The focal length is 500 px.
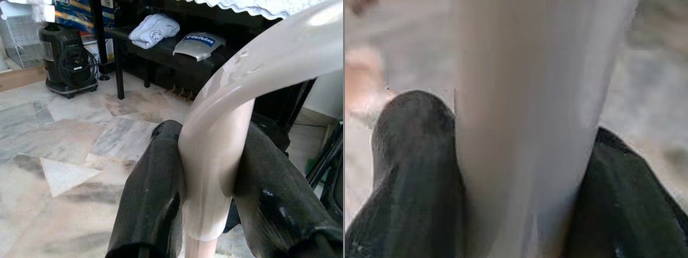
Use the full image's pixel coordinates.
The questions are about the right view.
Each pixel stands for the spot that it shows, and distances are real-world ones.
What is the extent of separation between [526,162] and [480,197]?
0.011 m

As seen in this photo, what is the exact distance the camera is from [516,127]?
0.066 m

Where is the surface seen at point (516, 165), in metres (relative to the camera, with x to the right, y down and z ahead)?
(0.000, 0.005, 0.071)

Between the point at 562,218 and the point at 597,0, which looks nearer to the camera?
the point at 597,0

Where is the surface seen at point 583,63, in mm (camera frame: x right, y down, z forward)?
(8, -8, 62)

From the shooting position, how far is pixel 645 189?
0.247 feet

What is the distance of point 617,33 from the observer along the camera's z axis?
0.063 meters

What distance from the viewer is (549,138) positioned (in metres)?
0.068

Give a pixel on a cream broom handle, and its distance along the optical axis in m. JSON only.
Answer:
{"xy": [523, 49], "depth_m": 0.060}

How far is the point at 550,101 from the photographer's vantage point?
2.52 inches

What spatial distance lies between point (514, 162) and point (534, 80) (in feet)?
0.045

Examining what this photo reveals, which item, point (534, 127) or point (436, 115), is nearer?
point (534, 127)

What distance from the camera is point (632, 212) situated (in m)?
0.071

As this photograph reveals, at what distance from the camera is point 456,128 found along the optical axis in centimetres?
7.6

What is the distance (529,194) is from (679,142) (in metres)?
1.130

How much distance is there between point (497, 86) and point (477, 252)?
0.035m

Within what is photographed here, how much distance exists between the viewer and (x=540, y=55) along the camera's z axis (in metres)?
0.060
